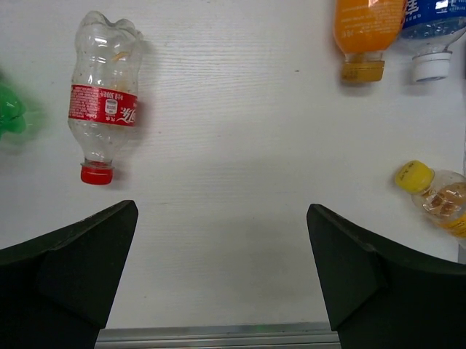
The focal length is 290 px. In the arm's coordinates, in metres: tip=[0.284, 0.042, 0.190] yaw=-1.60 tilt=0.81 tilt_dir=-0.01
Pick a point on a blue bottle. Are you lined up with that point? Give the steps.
Blue bottle: pixel (434, 22)
Where the gripper would land, going straight down: (230, 180)
Error right in the picture ≈ 0.187 m
Error up in the picture ≈ 0.152 m
Picture right, in the arm's axes = (cos(yaw), sin(yaw)) = (cos(-1.60), sin(-1.60)) = (-0.029, -1.000)
Picture up, in the arm's axes = (-sin(yaw), cos(yaw)) = (1.000, -0.029)
Move = error right · picture right + error up · picture up = 0.187 · (-0.029, -1.000) + 0.152 · (1.000, -0.029) = (0.147, -0.191) m
Goal = tip + move = (0.284, 0.042) + (0.147, -0.191) = (0.431, -0.149) m
Length of the move = √(0.147² + (-0.191)²) = 0.241 m
Lined up (within 0.02 m)? 0.241 ≥ 0.02, so no
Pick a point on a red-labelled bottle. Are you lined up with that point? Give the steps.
Red-labelled bottle: pixel (109, 51)
Where the gripper would land, going straight down: (230, 180)
Error right in the picture ≈ -0.112 m
Error up in the picture ≈ 0.125 m
Picture right, in the arm's axes = (cos(yaw), sin(yaw)) = (cos(-1.60), sin(-1.60)) = (-0.029, -1.000)
Picture up, in the arm's axes = (-sin(yaw), cos(yaw)) = (1.000, -0.029)
Move = error right · picture right + error up · picture up = -0.112 · (-0.029, -1.000) + 0.125 · (1.000, -0.029) = (0.128, 0.108) m
Goal = tip + move = (0.284, 0.042) + (0.128, 0.108) = (0.412, 0.150) m
Length of the move = √(0.128² + 0.108²) = 0.167 m
Lined up (within 0.02 m)? 0.167 ≥ 0.02, so no
